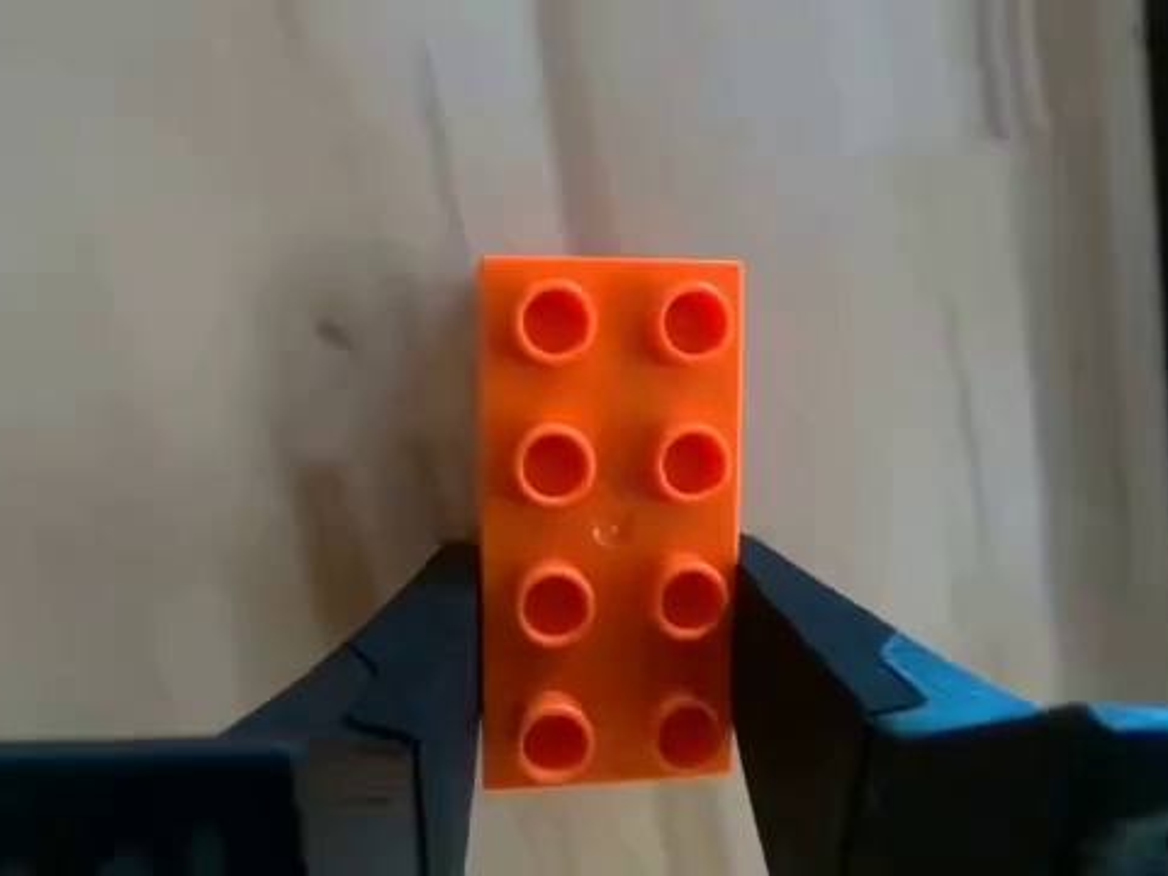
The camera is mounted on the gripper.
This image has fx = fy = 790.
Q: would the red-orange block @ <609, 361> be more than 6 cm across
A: no
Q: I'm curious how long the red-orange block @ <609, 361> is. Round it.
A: around 6 cm
